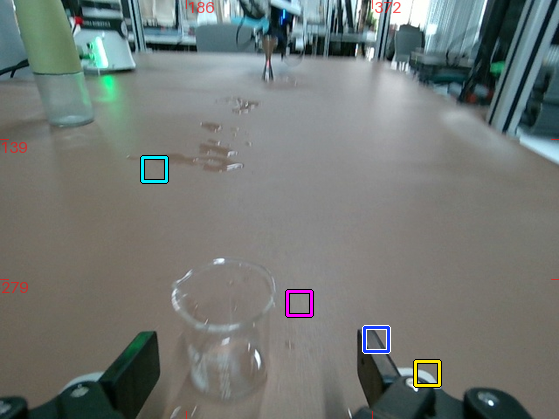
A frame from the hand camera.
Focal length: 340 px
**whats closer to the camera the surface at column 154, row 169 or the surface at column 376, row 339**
The surface at column 376, row 339.

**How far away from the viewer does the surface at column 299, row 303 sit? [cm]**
Around 24.2cm.

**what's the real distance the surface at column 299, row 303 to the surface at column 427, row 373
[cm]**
Around 9.1cm.

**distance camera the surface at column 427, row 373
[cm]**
Around 19.0cm.

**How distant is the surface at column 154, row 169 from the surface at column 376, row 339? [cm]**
Around 38.0cm.

